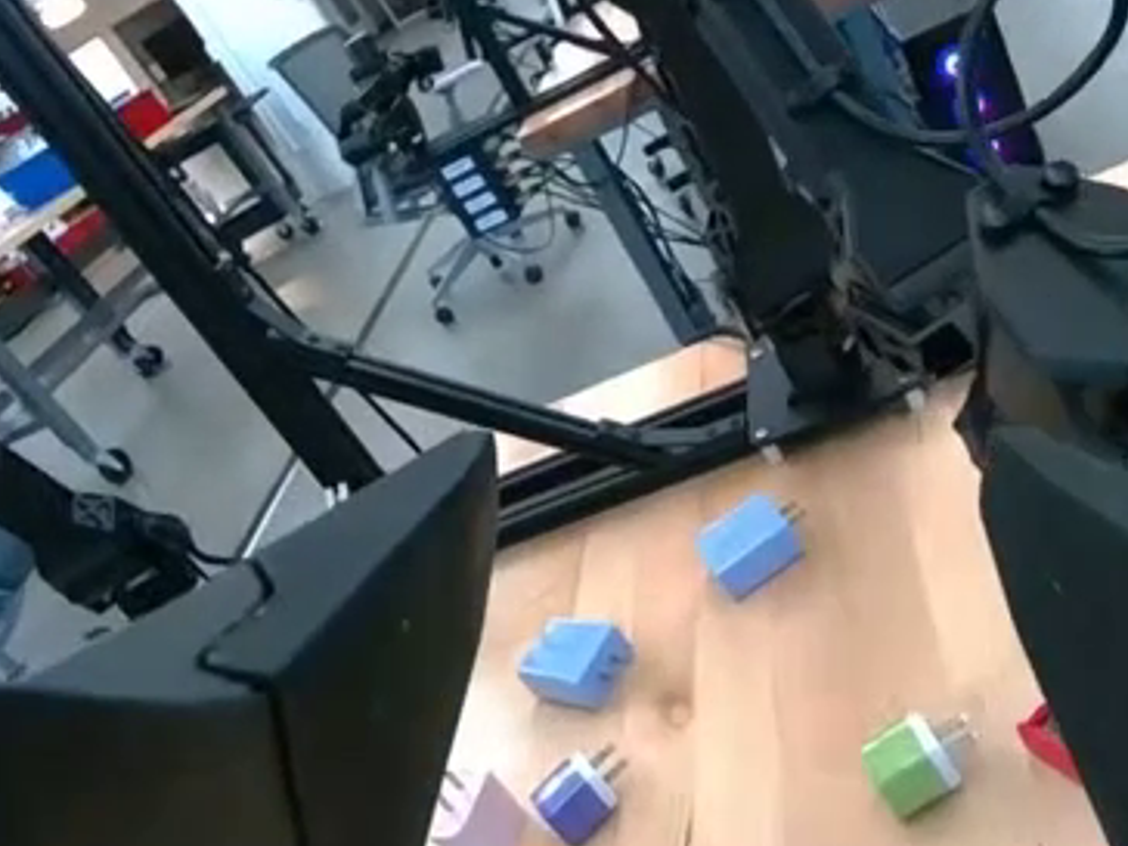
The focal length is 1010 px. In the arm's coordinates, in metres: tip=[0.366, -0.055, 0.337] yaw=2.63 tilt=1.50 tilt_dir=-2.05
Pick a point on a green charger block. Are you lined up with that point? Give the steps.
Green charger block: pixel (906, 757)
Where the gripper would land if it went straight down: below the picture
Gap right in the picture ≈ -0.051 m
Gap up in the picture ≈ 0.226 m
Picture right, in the arm's axes = (cos(yaw), sin(yaw)) = (cos(2.63), sin(2.63)) = (-0.872, 0.490)
Picture up, in the arm's axes = (-sin(yaw), cos(yaw)) = (-0.490, -0.872)
Move = gap right × picture right + gap up × picture up = -0.051 × (-0.872, 0.490) + 0.226 × (-0.490, -0.872) = (-0.066, -0.222) m
Goal = tip + move = (0.366, -0.055) + (-0.066, -0.222) = (0.300, -0.277) m
Distance to move = √((-0.066)² + (-0.222)²) = 0.232 m
Lined up (within 0.02 m)? 0.232 ≥ 0.02, so no
